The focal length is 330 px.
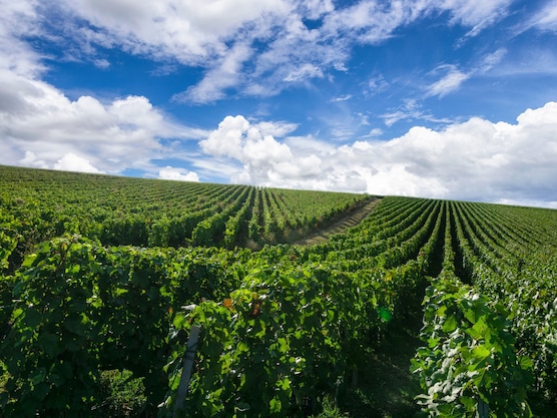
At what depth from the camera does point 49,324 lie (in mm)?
3502

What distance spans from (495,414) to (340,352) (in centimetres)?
297

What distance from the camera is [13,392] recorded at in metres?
3.42

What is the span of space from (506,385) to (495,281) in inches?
394

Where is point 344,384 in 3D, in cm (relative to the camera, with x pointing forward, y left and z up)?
(643, -126, -337)

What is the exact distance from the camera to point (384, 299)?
9.24 metres

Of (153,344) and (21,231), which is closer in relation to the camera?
(153,344)

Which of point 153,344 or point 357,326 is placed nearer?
point 153,344

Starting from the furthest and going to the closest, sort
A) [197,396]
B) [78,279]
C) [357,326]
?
[357,326], [78,279], [197,396]

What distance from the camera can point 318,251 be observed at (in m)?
17.7

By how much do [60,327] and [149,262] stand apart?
142cm

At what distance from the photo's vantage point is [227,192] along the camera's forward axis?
56.9m

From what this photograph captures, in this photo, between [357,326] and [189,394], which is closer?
[189,394]

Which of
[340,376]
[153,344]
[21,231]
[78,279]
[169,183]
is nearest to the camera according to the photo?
[78,279]

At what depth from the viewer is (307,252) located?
1518 cm

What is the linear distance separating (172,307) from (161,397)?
47.0 inches

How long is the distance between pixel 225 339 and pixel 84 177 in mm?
66964

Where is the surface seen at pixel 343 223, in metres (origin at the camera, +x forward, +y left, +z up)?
(42.25, -8.14, -1.78)

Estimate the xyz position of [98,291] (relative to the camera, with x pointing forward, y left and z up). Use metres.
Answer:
(4.55, 2.48, -1.13)

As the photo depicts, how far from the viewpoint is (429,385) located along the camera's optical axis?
4.09 metres

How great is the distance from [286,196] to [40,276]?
55.9 meters

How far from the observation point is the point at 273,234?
2781 centimetres

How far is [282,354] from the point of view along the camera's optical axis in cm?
384
